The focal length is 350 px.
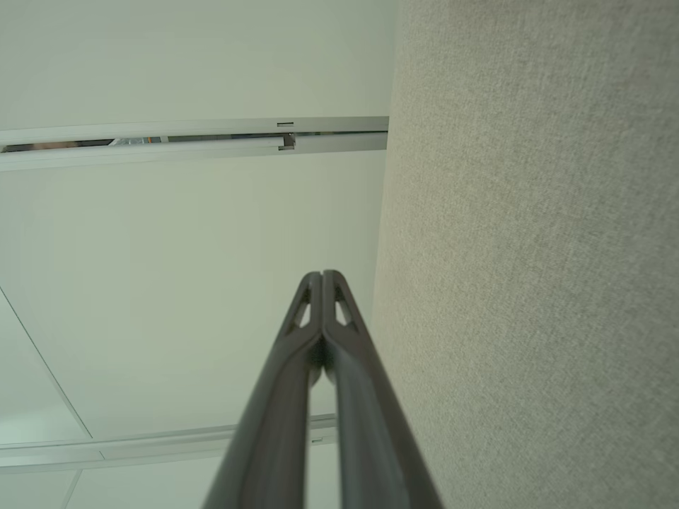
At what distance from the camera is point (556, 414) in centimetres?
18.8

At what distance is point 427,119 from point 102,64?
667 millimetres

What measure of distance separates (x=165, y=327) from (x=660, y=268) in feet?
3.443

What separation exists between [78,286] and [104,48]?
57.5cm

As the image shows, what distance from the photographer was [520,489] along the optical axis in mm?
220

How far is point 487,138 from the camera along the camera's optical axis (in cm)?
22.2

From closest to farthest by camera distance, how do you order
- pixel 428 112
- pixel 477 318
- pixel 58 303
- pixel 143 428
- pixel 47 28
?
pixel 477 318, pixel 428 112, pixel 47 28, pixel 58 303, pixel 143 428

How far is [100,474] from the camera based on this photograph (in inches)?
45.36

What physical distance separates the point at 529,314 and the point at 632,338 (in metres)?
0.055

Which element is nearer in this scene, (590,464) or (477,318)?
(590,464)

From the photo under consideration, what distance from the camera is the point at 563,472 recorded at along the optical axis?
0.187 meters

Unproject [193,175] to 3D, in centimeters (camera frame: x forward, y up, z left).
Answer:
(76.1, 17.8, 33.0)

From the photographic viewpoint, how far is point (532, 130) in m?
0.186

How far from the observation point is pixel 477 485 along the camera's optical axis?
0.268 meters

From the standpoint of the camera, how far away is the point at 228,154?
749mm

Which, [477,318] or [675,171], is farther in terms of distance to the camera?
[477,318]

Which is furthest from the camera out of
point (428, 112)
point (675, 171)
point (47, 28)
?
point (47, 28)

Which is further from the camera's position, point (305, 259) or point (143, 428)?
point (143, 428)

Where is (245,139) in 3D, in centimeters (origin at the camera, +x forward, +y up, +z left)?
(75.2, 25.3, 20.7)

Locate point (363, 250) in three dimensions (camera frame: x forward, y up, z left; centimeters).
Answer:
(93.7, 1.0, -6.1)

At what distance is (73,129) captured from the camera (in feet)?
2.178

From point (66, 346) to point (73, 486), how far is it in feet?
1.959

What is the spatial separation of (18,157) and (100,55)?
0.280m
